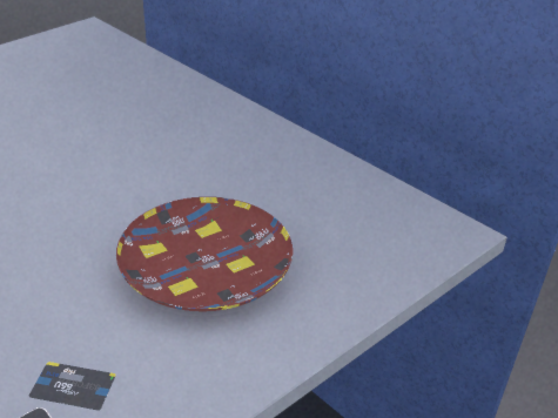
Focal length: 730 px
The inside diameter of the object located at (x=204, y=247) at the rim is 23 cm.
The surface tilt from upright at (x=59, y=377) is 90°.
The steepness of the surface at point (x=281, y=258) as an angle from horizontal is 35°.
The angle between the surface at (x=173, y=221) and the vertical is 61°.
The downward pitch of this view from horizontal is 36°.
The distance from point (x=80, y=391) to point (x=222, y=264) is 27 cm.
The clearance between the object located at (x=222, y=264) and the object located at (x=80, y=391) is 10 cm.
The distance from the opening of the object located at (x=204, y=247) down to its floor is 3 cm.
